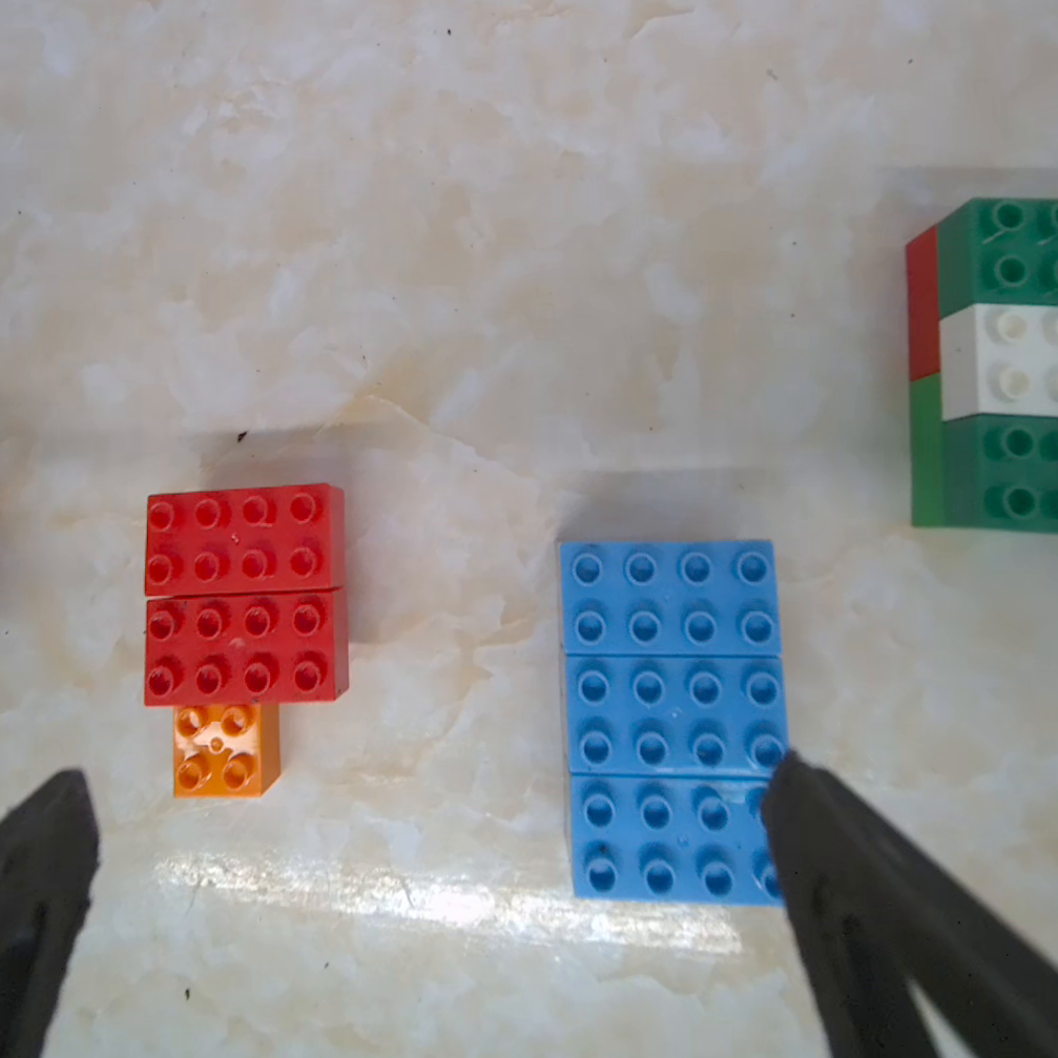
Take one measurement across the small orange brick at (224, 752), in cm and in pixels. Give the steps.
Physical size ~ 3.7 cm
Edge pixels: (173, 752), (279, 752)
Apparent size = 279 - 173 = 106 px
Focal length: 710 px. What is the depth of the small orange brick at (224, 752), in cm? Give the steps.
Depth = focal length * physical size / apparent size = 710 * 3.7 / 106 = 24.8 cm
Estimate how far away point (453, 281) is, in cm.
28.0
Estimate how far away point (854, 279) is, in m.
0.26
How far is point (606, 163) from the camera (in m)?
0.28
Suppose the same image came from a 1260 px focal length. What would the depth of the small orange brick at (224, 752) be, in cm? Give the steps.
Depth = focal length * physical size / apparent size = 1260 * 3.7 / 106 = 44.0 cm
